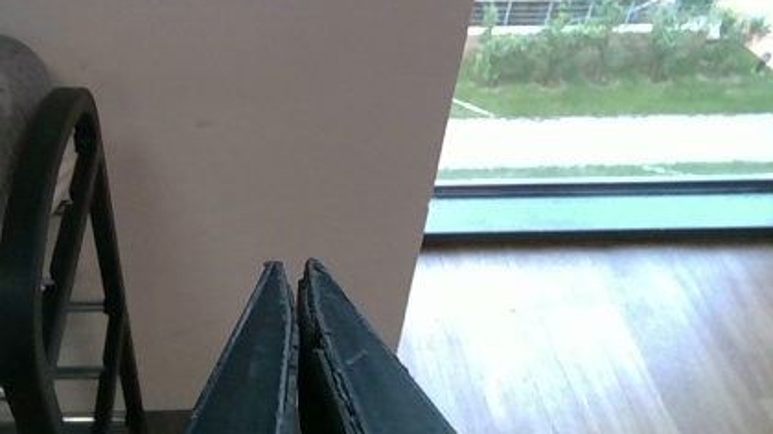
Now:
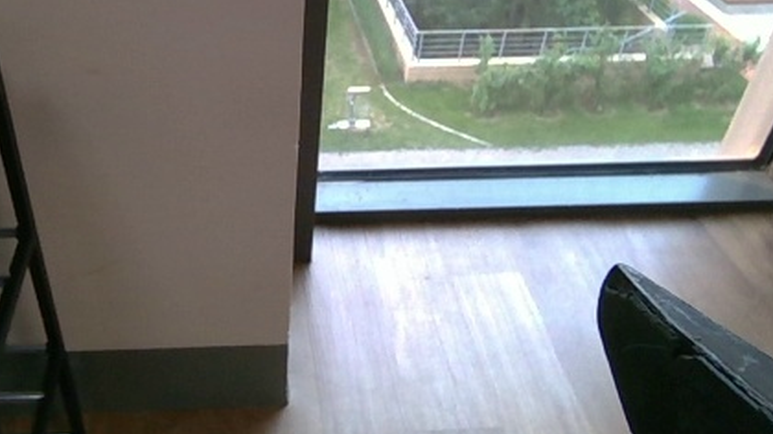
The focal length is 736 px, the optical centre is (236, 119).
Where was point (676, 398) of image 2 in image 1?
on the gripper
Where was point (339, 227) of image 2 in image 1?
hidden
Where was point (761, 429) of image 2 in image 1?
on the gripper
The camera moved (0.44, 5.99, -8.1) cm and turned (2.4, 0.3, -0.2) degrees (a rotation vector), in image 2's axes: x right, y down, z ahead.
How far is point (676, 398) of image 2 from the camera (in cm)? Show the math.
In image 1: it moves with the camera, so can't triangulate
Depth by eye ≈ 8.3 cm
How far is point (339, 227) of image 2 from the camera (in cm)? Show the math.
In image 1: hidden, so can't triangulate
Depth by eye ≈ 114.3 cm
